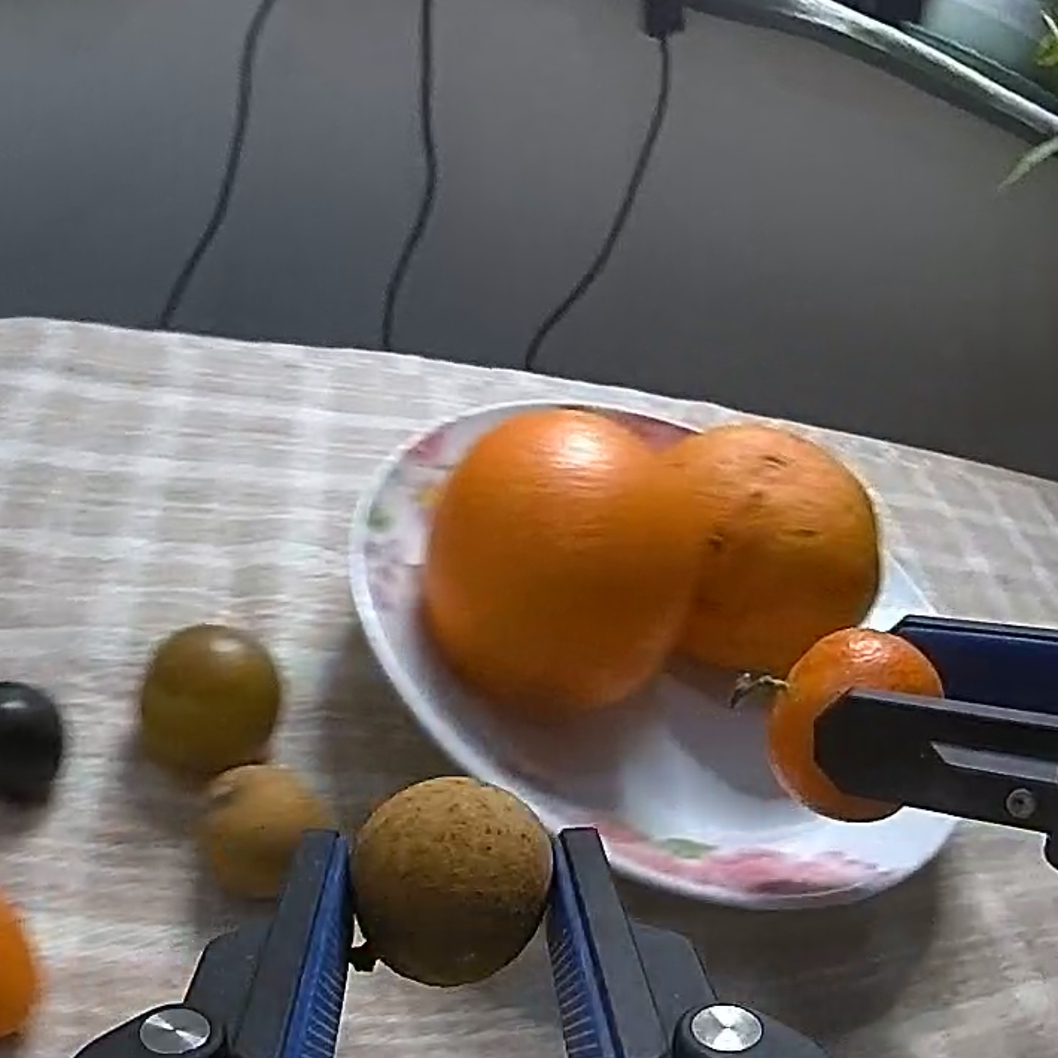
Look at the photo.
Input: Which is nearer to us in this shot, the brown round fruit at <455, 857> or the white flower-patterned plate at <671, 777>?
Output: The brown round fruit
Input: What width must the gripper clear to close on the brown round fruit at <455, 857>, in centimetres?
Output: 2.4 centimetres
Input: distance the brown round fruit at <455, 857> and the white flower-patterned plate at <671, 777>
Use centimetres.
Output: 13.2 centimetres
